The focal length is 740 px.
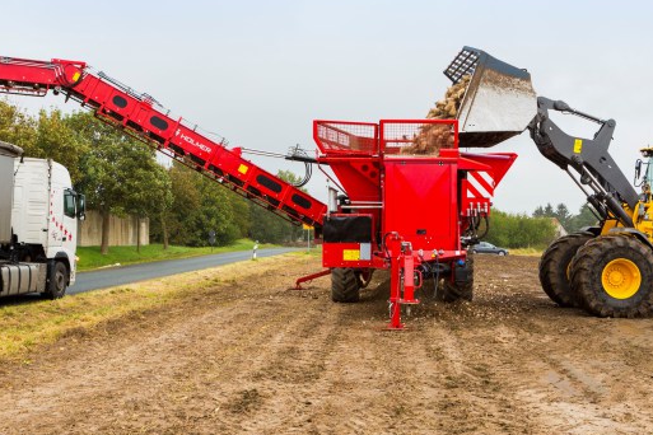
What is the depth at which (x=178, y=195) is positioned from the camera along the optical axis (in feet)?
177

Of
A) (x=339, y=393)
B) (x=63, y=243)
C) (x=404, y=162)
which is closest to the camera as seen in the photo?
(x=339, y=393)

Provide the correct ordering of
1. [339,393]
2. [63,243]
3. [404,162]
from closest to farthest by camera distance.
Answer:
[339,393] → [404,162] → [63,243]

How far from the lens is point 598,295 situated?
1180 centimetres

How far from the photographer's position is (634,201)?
43.8 ft

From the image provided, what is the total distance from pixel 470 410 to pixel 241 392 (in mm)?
2078

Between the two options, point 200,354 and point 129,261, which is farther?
point 129,261

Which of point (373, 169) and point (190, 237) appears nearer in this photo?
point (373, 169)

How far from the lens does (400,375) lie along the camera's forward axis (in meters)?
7.55

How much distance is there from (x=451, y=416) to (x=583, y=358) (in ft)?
11.3

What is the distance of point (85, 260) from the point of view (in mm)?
35475

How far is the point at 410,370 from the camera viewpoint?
782 cm

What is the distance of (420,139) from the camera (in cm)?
1259

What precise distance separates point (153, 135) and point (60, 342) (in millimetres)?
8052

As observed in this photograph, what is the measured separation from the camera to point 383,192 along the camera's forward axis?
39.5 ft

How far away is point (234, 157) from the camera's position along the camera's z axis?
17.4 m

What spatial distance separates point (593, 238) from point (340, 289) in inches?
189

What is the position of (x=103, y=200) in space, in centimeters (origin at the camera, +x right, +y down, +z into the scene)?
(-1148, -89, 3925)

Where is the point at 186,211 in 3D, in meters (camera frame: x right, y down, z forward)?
(-10.34, -0.42, 55.80)

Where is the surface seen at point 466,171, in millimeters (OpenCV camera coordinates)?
(2361, -783, 12284)

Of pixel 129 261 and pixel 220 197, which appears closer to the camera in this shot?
pixel 129 261

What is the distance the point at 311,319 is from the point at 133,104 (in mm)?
7907

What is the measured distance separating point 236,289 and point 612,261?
36.3ft
